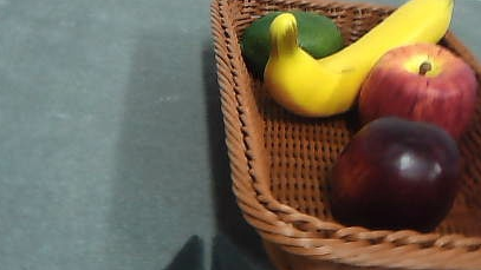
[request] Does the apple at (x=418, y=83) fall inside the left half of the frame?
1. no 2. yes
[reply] 1
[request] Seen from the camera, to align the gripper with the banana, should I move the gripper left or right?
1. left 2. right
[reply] 2
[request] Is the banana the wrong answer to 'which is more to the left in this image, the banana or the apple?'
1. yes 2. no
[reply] 2
